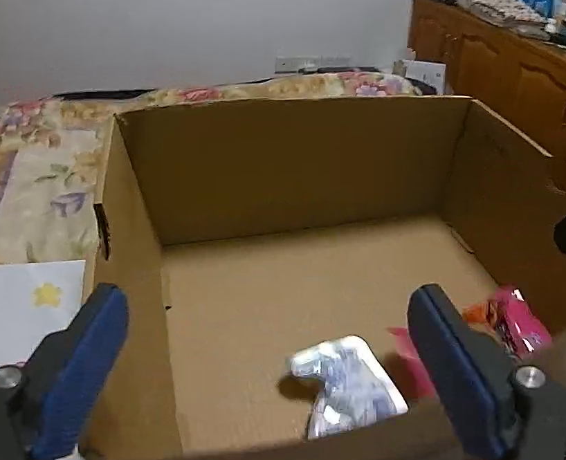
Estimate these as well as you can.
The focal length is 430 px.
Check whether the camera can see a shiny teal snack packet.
No
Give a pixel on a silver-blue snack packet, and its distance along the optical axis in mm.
(344, 382), 245 mm
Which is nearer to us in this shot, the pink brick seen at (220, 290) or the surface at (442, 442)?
I'd need a view that shows the pink brick, and this one doesn't.
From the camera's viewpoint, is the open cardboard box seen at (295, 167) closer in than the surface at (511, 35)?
Yes
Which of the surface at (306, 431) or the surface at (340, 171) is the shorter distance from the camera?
The surface at (306, 431)
